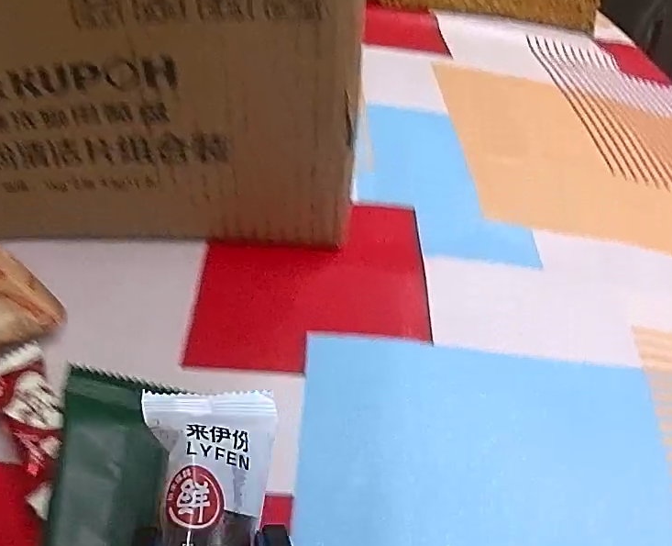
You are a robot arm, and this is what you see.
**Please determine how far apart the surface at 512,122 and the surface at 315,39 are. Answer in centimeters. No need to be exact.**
22cm

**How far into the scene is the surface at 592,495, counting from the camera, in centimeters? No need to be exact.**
18cm

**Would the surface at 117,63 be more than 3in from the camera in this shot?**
Yep

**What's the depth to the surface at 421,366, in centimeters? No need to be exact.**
21cm

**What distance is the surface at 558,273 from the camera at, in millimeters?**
259mm

